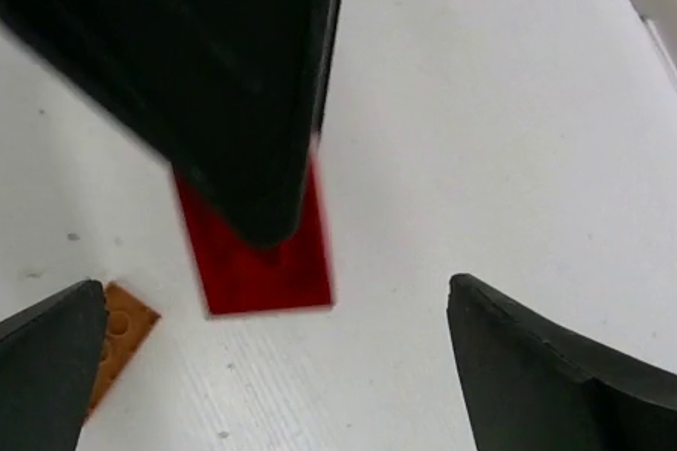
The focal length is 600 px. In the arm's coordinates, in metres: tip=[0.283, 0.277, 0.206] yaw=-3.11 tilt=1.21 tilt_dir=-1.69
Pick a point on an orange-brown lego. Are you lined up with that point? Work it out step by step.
Orange-brown lego: at (131, 322)
Going straight down, the gripper lands at: (276, 291)
Offset right in the picture ≈ -0.019 m
Offset up in the picture ≈ 0.013 m (as if seen from straight overhead; perspective puts the point's pixel below the landing spot)
Picture right, in the arm's axes = (cos(yaw), sin(yaw)) = (cos(-3.11), sin(-3.11)) = (-1.000, -0.032)
Picture up, in the arm's axes = (-sin(yaw), cos(yaw)) = (0.032, -1.000)
Move = offset right × picture right + offset up × picture up = -0.019 × (-1.000, -0.032) + 0.013 × (0.032, -1.000) = (0.019, -0.012) m
New position = tip + move = (0.283, 0.277) + (0.019, -0.012) = (0.302, 0.265) m
Distance to move = √(0.019² + (-0.012)²) = 0.022 m
Lined up (within 0.02 m)? 0.022 ≥ 0.02, so no
